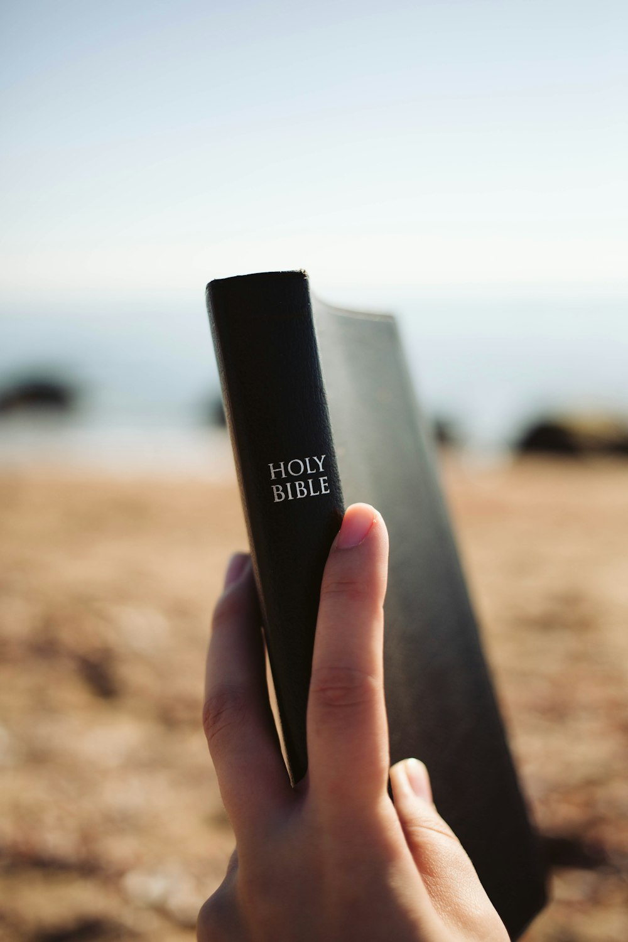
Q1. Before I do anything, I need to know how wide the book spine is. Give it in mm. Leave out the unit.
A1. 27

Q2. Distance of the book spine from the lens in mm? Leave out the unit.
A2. 247

